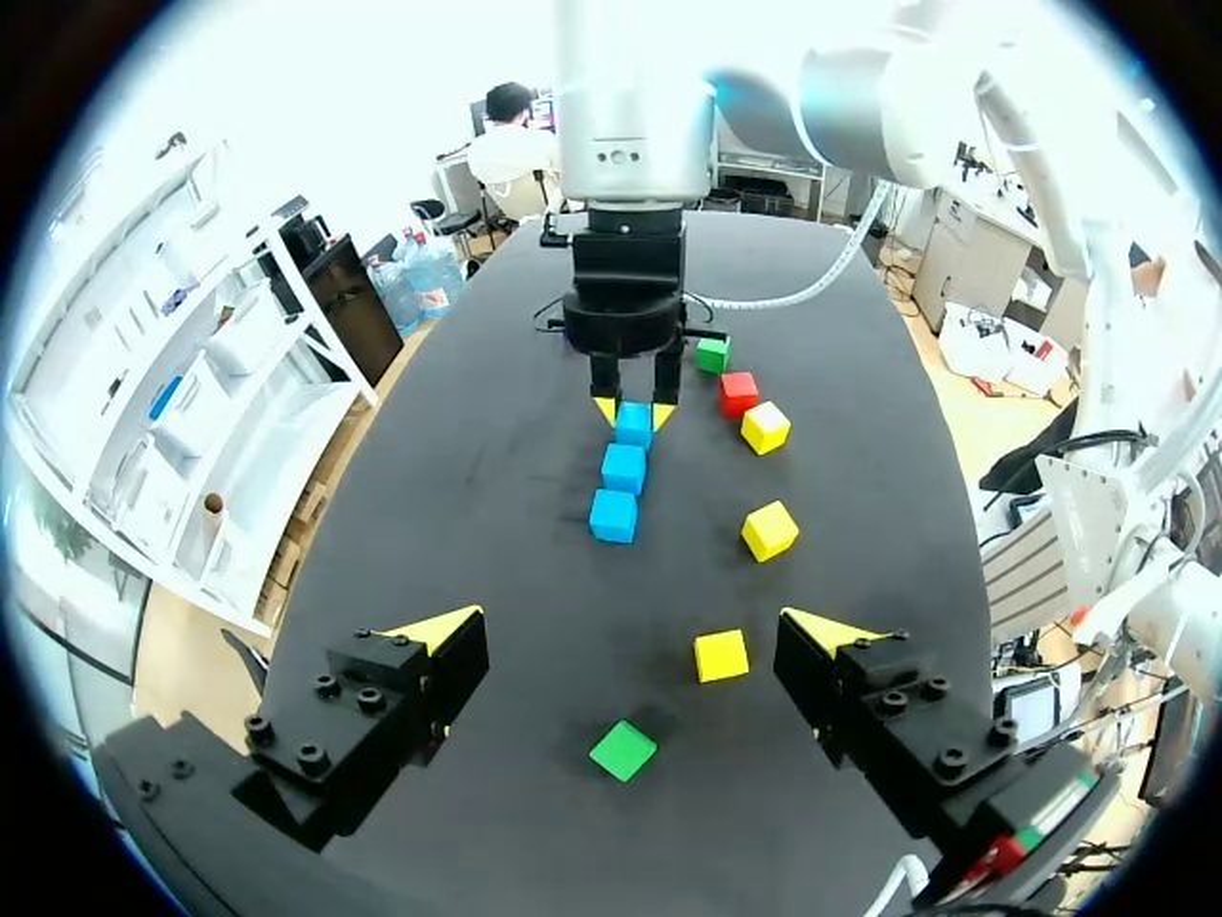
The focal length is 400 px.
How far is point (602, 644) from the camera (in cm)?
27.5
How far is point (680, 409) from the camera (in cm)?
39.2
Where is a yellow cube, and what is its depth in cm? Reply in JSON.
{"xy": [718, 650], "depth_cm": 23.9}
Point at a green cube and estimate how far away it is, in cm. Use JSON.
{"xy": [625, 746], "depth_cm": 21.0}
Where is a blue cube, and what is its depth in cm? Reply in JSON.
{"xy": [613, 516], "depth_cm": 30.3}
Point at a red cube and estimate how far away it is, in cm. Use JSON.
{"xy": [739, 396], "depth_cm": 35.7}
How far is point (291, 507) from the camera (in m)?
1.15
